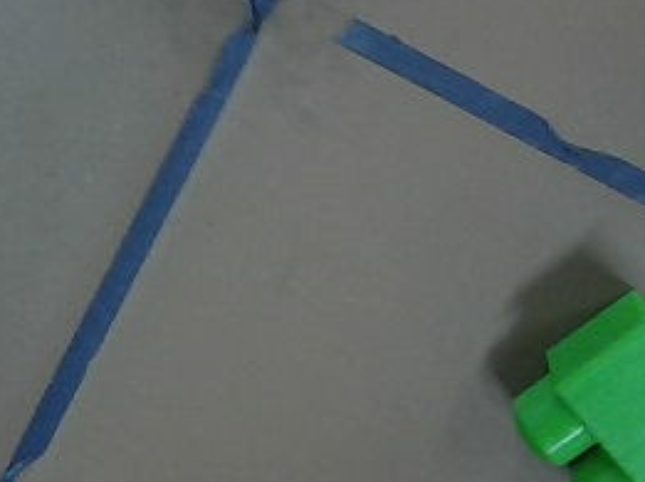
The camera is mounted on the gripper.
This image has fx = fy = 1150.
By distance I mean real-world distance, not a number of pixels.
Q: how far between point <354, 171> and point <245, 364>
Reply in plain English.
A: My estimate is 80 mm.
Q: How far back from the lens is point <297, 386>? Reply in plain English.
A: 407 mm or so.
Q: Could you estimate how far point <245, 364> is from the camera? Reply in plain English.
A: I'd estimate 407 mm.
